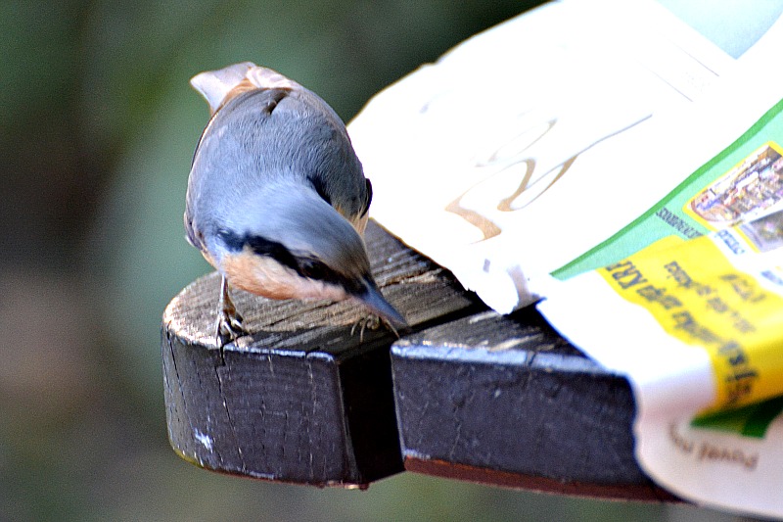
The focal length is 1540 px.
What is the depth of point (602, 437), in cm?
49.5
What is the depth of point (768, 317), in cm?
48.6
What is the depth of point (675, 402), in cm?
46.5
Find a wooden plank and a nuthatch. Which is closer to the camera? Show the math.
Wooden plank: pixel (297, 375), depth ≈ 55.4 cm
Nuthatch: pixel (277, 195), depth ≈ 64.4 cm
Compare the depths: 55.4 < 64.4
Answer: wooden plank
